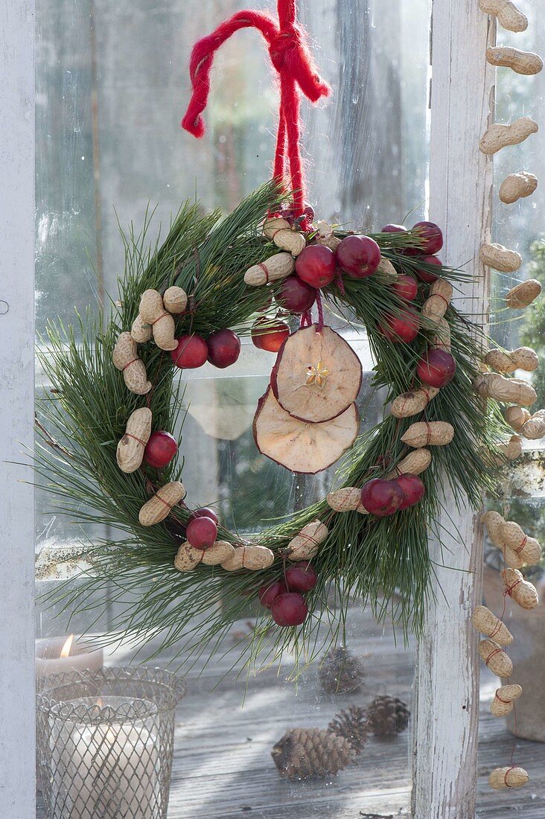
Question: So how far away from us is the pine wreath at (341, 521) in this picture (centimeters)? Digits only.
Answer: 80.1

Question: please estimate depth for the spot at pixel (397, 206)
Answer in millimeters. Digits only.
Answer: 976

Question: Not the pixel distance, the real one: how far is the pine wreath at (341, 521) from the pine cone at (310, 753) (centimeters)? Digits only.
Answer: 24.0

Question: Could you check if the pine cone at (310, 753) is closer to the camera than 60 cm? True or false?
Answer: false

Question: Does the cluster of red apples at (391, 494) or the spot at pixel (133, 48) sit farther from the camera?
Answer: spot at pixel (133, 48)

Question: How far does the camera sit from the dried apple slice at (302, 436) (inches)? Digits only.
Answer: 31.8

